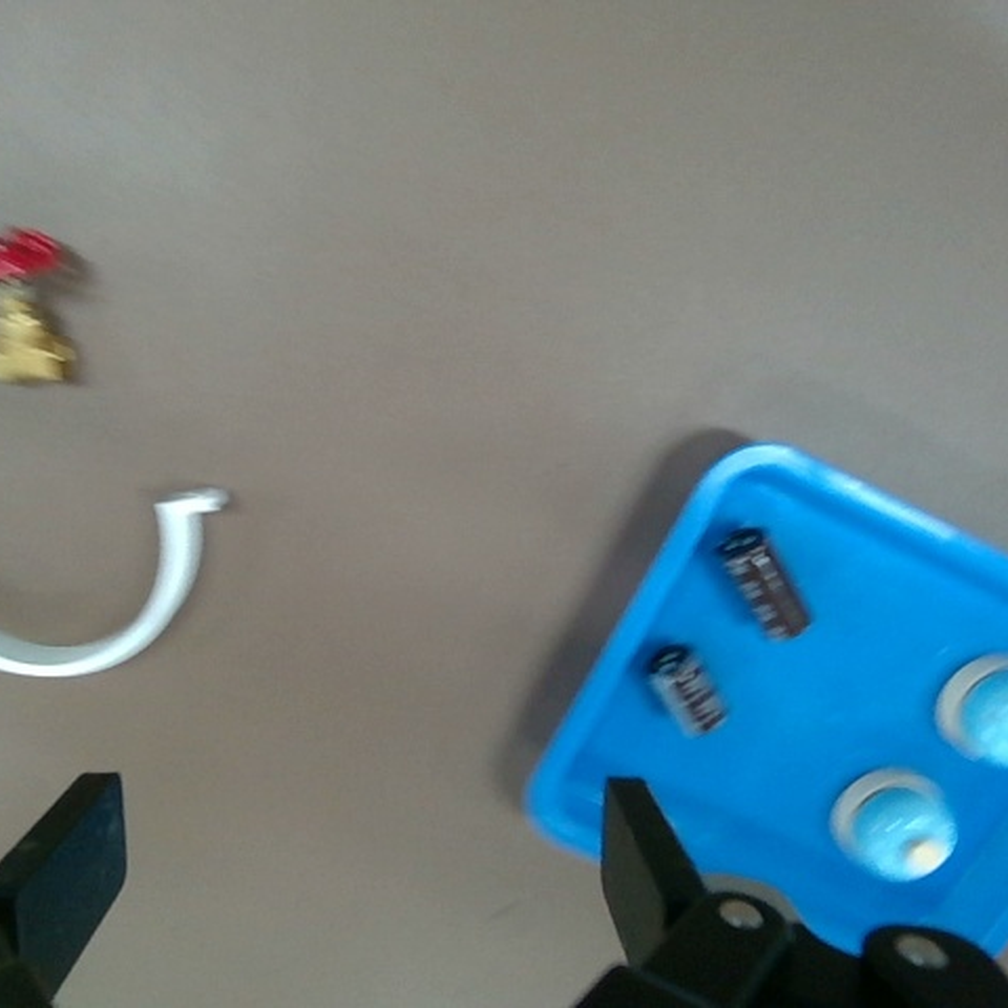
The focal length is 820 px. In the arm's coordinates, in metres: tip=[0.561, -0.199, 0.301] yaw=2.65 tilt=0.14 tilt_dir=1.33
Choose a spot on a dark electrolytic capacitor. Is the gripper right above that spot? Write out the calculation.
Dark electrolytic capacitor: at (754, 568)
Going straight down, the gripper lands at: (376, 506)
Gap right in the image: about 0.206 m
Gap up in the image: about -0.035 m
Image right, in the arm's axes = (cos(yaw), sin(yaw)) = (cos(2.65), sin(2.65)) = (-0.882, 0.472)
Image up, in the arm's axes = (-sin(yaw), cos(yaw)) = (-0.472, -0.882)
Move = gap right * image right + gap up * image up = 0.206 * (-0.882, 0.472) + (-0.035) * (-0.472, -0.882) = (-0.165, 0.128) m
New position = tip + move = (0.561, -0.199) + (-0.165, 0.128) = (0.396, -0.071) m
Distance to move = sqrt((-0.165)^2 + 0.128^2) = 0.209 m
Lined up (within 0.02 m)? 0.209 >= 0.02, so no
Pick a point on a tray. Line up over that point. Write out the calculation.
Tray: at (908, 599)
Going straight down, the gripper lands at: (376, 506)
Gap right in the image: about 0.314 m
Gap up in the image: about -0.065 m
Image right, in the arm's axes = (cos(yaw), sin(yaw)) = (cos(2.65), sin(2.65)) = (-0.882, 0.472)
Image up, in the arm's axes = (-sin(yaw), cos(yaw)) = (-0.472, -0.882)
Move = gap right * image right + gap up * image up = 0.314 * (-0.882, 0.472) + (-0.065) * (-0.472, -0.882) = (-0.246, 0.206) m
New position = tip + move = (0.561, -0.199) + (-0.246, 0.206) = (0.315, 0.007) m
Distance to move = sqrt((-0.246)^2 + 0.206^2) = 0.321 m
Already lined up (within 0.02 m)? 0.321 >= 0.02, so no
